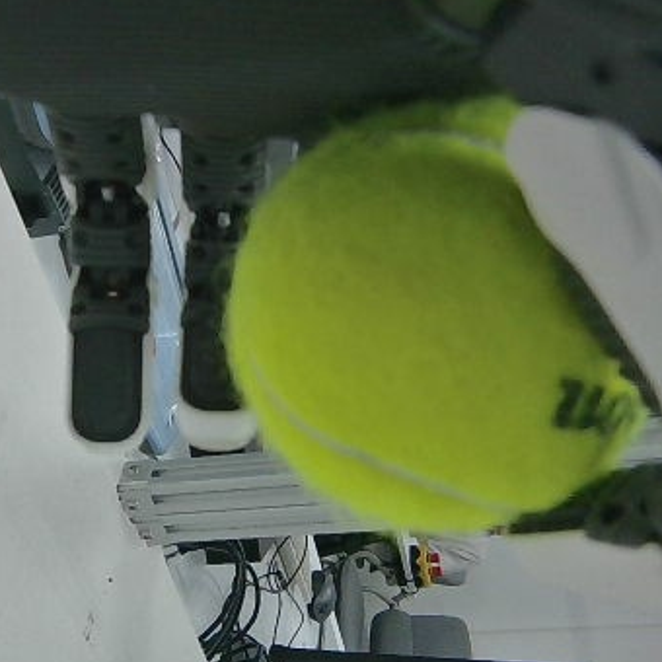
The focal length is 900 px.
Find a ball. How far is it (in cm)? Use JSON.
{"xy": [417, 365], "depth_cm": 10.5}
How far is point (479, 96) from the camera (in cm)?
9.9
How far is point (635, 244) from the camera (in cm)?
8.4
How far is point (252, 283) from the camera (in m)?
0.112
